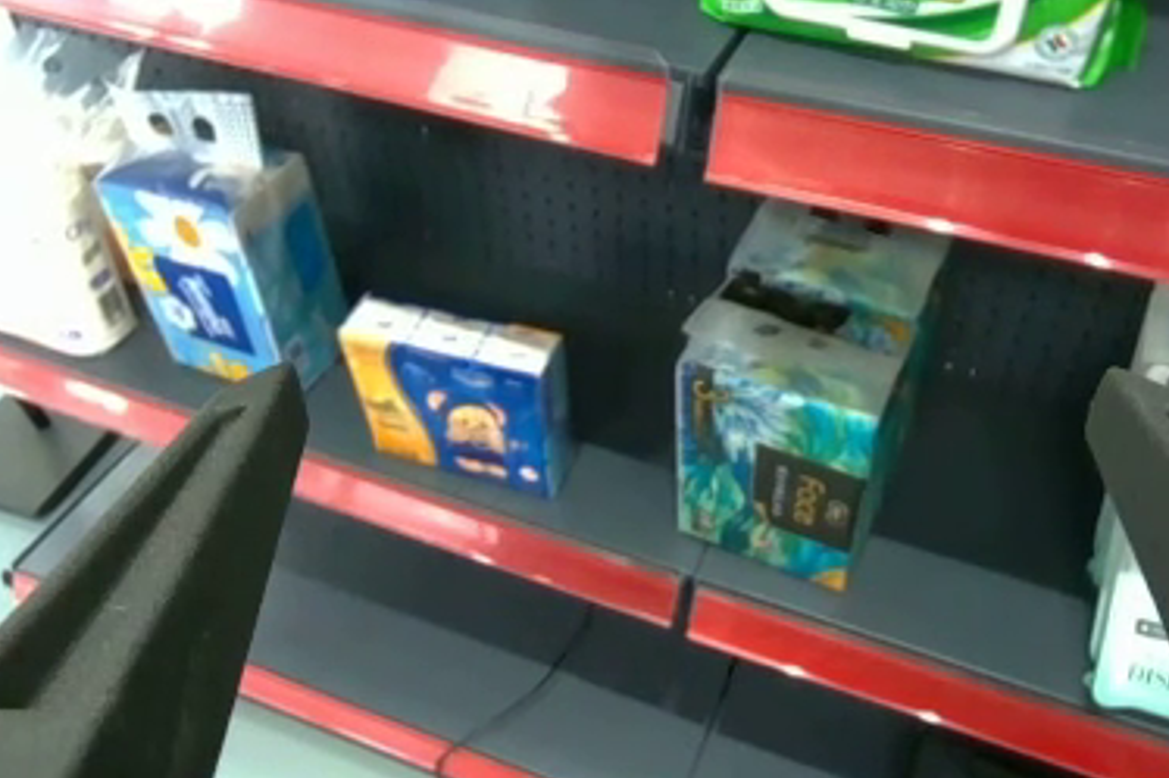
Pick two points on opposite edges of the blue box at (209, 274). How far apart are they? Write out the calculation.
Real size ≈ 15.0 cm
Edge pixels: (144, 293), (327, 240)
Size in the image = √((327 - 144)² + (293 - 240)²) = 191 px
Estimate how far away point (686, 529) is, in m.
0.75
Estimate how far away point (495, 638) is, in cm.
107.2
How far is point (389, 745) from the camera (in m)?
1.02
